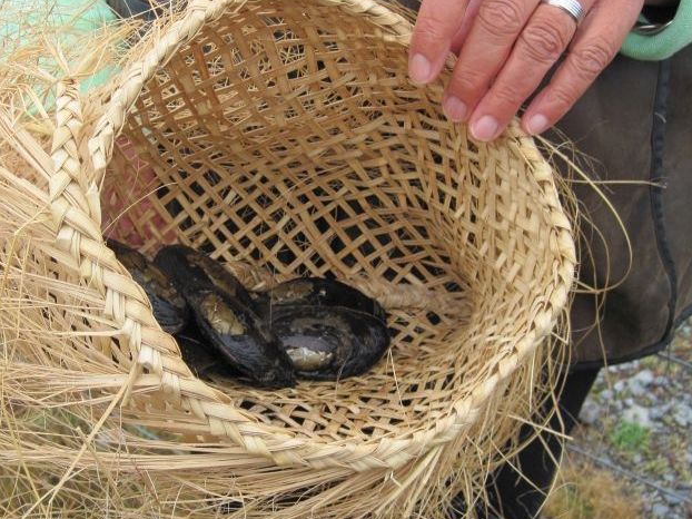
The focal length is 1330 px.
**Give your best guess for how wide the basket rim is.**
0.216 meters

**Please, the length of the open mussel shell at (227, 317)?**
0.095 meters

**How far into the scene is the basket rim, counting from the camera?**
0.527 meters

